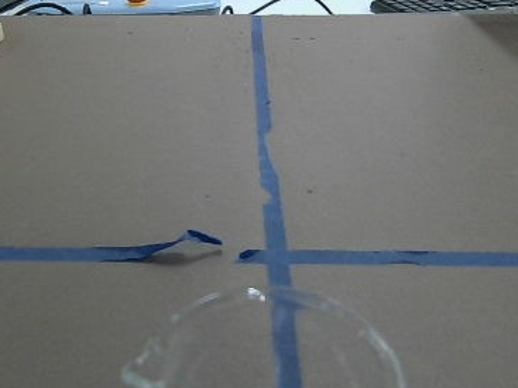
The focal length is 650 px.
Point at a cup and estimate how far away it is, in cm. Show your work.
Location: (273, 374)
Endpoints: (123, 376), (402, 376)
Span in pixels = 402 − 123 = 279 px
True span ≈ 10.0 cm
Distance = focal length × true span ÷ span in pixels = 650 × 10.0 ÷ 279 = 23.3 cm
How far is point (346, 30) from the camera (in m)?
0.613
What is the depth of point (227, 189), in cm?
35.4
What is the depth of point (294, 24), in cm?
62.8
